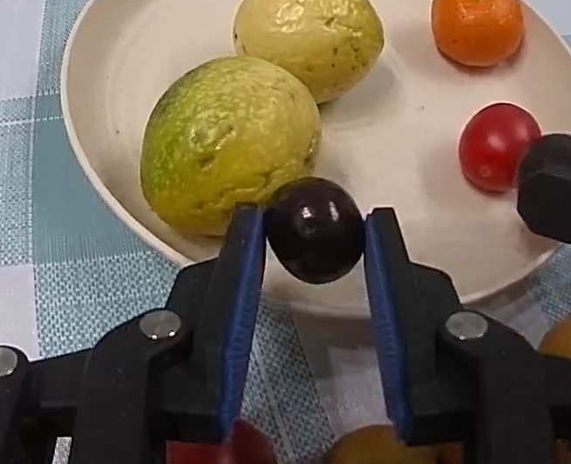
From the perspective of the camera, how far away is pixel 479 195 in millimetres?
179

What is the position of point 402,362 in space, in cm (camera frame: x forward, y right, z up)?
(8.2, 1.8, -2.1)

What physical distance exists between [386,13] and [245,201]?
0.458 ft

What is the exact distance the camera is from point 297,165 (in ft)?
0.449

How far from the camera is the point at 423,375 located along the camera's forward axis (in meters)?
0.080

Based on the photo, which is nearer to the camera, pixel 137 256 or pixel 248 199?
pixel 248 199

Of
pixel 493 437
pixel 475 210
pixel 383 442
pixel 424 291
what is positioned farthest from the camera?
pixel 475 210

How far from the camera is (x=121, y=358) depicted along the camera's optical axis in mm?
79

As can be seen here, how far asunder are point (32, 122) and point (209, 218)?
9.3cm

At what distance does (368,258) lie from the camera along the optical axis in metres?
0.113

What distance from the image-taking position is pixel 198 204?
5.22 inches

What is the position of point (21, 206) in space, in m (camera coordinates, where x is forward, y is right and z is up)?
(0.162, -0.086, 0.004)

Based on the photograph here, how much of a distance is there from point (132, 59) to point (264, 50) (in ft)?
0.193

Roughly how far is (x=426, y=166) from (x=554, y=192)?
61 mm

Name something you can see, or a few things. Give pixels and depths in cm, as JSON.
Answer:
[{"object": "large green-yellow bumpy fruit", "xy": [229, 144], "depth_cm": 12.8}, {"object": "wide cream round plate", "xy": [119, 59], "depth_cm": 18.6}, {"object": "small dark purple round fruit", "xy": [313, 241], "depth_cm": 11.9}, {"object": "orange mandarin", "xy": [478, 20], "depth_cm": 19.0}]

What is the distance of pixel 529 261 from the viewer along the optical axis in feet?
0.467

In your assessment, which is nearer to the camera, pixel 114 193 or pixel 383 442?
pixel 383 442

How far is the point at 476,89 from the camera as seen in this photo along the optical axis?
20.7 centimetres
